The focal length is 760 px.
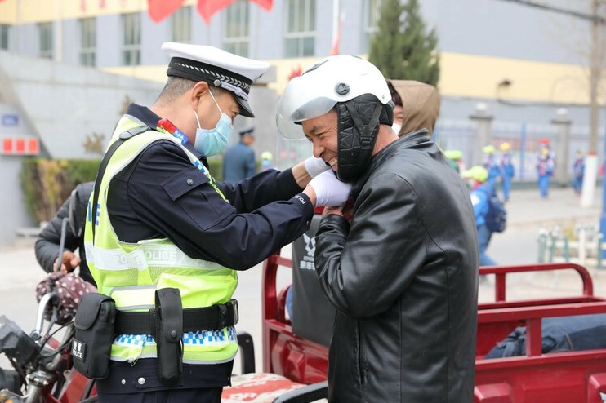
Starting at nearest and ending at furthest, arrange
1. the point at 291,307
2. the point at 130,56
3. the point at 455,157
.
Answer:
1. the point at 291,307
2. the point at 455,157
3. the point at 130,56

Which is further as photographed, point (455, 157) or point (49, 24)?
point (49, 24)

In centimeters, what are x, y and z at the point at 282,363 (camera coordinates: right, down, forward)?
(-9, 75, 354)

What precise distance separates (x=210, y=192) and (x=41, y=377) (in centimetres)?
155

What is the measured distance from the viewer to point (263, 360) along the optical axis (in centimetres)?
373

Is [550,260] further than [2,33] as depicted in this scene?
No

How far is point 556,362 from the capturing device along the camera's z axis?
302cm

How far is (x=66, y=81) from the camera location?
14.1 m

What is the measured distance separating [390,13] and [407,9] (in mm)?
405

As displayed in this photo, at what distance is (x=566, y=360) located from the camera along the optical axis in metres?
3.03

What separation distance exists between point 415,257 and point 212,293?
2.21ft

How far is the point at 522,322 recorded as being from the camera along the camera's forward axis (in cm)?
395

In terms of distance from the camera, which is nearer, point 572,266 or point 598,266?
point 572,266

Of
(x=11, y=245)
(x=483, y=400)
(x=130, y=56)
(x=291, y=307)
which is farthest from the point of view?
(x=130, y=56)

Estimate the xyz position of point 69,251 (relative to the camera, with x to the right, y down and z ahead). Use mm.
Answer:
(-1274, 273, 4161)

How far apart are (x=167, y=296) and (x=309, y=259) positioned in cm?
106

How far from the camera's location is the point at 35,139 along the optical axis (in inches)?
527

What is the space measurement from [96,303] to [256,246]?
0.51 metres

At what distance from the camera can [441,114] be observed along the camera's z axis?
24.7m

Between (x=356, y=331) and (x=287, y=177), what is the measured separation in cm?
100

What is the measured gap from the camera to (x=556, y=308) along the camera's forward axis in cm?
298

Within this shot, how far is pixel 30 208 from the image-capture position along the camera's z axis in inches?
521

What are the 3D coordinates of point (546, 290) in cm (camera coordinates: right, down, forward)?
(298, 109, 934)
